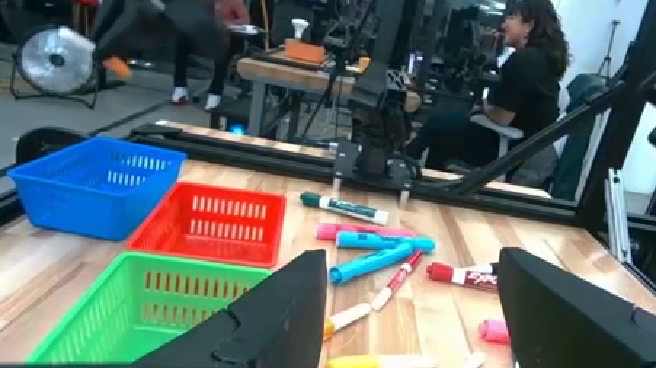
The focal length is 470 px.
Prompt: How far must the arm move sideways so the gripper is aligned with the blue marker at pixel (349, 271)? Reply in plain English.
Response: Relative to the jaws, the side-to-side position of the blue marker at pixel (349, 271) is 3.5 centimeters left.

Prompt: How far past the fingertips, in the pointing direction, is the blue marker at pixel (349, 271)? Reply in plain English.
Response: The fingertips would draw even with the blue marker at pixel (349, 271) after a forward move of 31.9 centimeters.

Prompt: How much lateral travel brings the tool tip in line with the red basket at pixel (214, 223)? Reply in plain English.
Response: I need to move sideways to line up with the red basket at pixel (214, 223), and the move is 18.1 centimeters left.

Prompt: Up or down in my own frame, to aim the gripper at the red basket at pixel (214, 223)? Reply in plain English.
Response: In the gripper's frame, the vertical direction toward the red basket at pixel (214, 223) is down.

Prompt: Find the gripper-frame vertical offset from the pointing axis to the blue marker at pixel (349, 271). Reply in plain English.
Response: For the arm to point straight at the blue marker at pixel (349, 271), its up/down shift in the end effector's frame is 18.1 centimeters down.

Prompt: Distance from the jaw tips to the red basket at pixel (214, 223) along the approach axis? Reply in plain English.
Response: In the pointing direction, the distance still to close between the jaws and the red basket at pixel (214, 223) is 36.2 centimeters.

